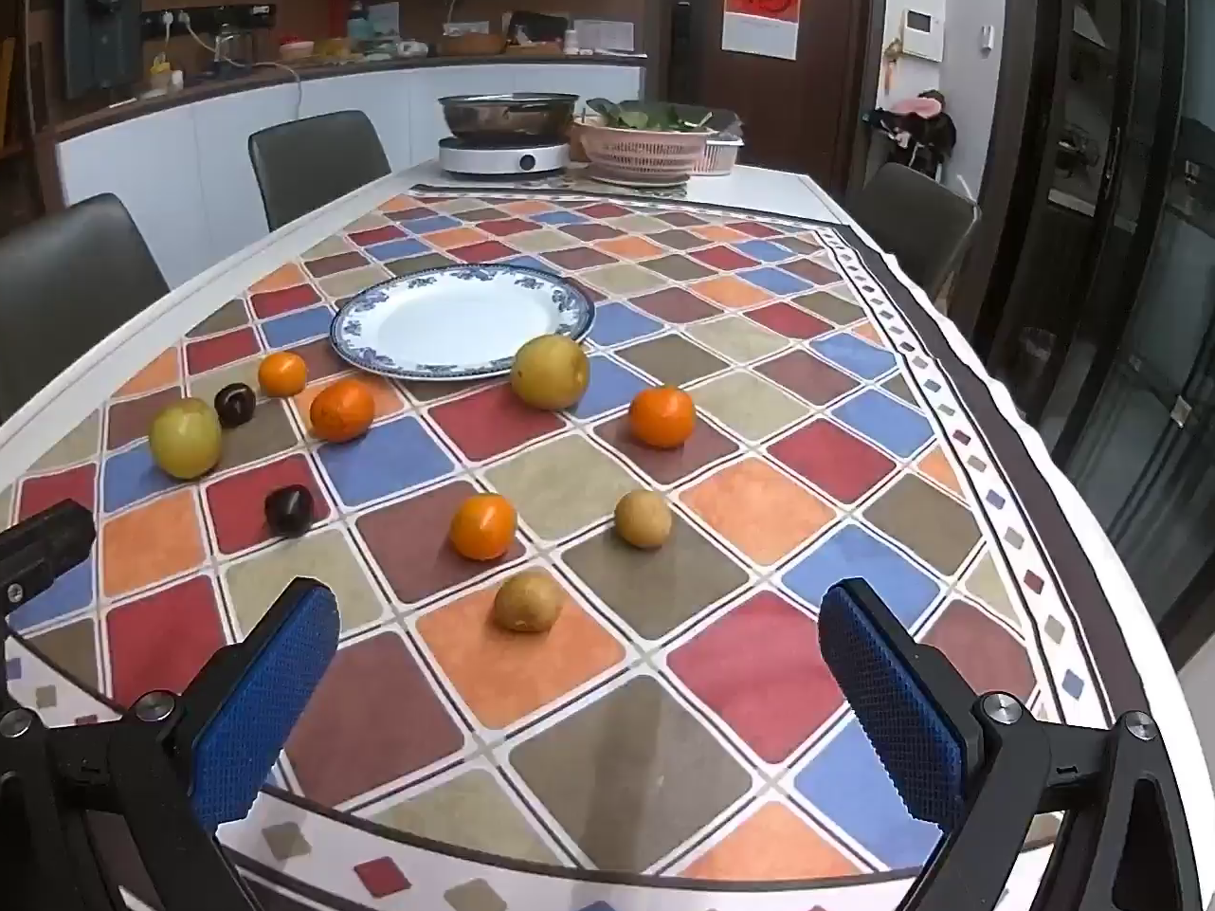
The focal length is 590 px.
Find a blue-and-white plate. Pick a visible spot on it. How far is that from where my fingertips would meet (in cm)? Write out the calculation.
Where the fingertips would meet: pixel (584, 570), depth ≈ 12.9 cm
Blue-and-white plate: pixel (462, 322), depth ≈ 48.0 cm
Forward = object depth - fingertip depth = 48.0 - 12.9 = 35.1 cm
Right of the fingertips ≈ -9.8 cm
Down from the fingertips ≈ -10.9 cm
Total distance = √(forward² + right² + down²) = √(35.1² + (-9.8)² + (-10.9)²) = 38.0 cm
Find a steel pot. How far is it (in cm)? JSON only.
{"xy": [478, 117], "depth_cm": 92.7}
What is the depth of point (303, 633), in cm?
9.1
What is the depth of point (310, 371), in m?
0.41
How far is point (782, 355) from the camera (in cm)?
45.8
